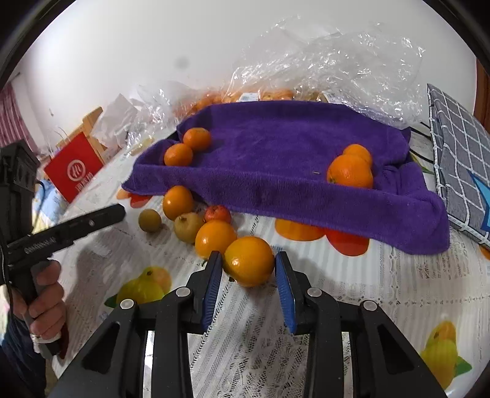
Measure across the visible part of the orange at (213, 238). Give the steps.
Actual span ≈ 3.3 cm
Edge pixels: (199, 256), (227, 223)
Span in pixels = √((227 - 199)² + (256 - 223)²) = 43 px
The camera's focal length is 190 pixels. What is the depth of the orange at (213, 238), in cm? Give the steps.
Distance from the camera = focal length × actual span / span in pixels = 190 × 3.3 / 43 = 14.6 cm
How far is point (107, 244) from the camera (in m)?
0.180
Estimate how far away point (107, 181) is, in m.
0.296
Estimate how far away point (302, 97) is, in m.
0.307
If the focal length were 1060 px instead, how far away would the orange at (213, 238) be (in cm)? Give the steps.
Distance from the camera = focal length × actual span / span in pixels = 1060 × 3.3 / 43 = 81.3 cm
